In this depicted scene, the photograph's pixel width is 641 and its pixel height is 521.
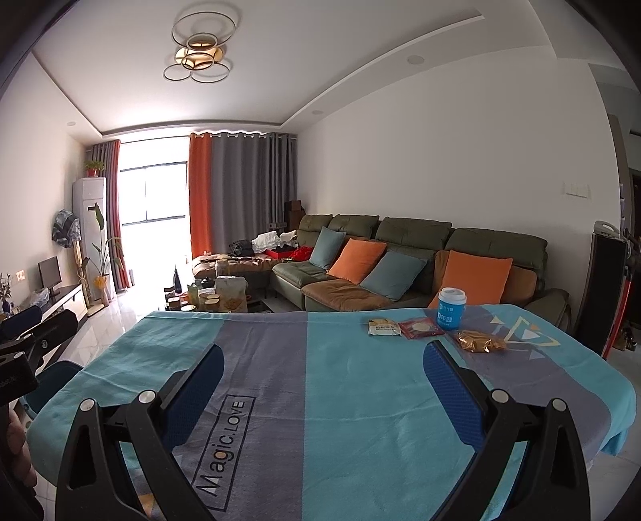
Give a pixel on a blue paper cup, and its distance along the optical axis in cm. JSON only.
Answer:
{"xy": [451, 307], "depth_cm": 42.2}

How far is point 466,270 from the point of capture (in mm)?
1216

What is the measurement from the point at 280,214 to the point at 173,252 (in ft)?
6.303

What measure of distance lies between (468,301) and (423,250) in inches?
23.37

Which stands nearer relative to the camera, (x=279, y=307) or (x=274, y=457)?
(x=274, y=457)

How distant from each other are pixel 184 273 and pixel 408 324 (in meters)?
3.847

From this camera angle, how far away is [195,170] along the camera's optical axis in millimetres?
3183

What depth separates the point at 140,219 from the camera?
10.024 feet

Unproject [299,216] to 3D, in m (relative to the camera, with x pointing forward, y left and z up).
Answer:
(3.770, 0.373, 0.958)

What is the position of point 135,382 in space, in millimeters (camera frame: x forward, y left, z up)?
(255, 271, -152)

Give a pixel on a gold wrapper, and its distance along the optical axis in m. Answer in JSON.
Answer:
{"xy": [479, 341], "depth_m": 0.347}

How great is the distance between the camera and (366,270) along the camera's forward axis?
1933mm

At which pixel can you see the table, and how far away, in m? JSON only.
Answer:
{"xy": [321, 401], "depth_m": 0.270}

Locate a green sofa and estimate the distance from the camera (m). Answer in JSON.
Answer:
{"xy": [415, 234], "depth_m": 1.785}

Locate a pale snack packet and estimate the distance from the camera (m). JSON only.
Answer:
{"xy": [383, 327], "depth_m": 0.453}

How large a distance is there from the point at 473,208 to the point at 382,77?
164.1 centimetres

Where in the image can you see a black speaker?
[605,289]

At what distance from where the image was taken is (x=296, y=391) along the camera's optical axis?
288 millimetres

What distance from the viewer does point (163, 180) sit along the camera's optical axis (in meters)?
3.105

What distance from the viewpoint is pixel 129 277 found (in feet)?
9.821

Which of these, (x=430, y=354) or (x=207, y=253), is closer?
(x=430, y=354)

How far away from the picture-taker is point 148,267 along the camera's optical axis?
10.803 ft

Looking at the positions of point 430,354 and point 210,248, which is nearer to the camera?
point 430,354
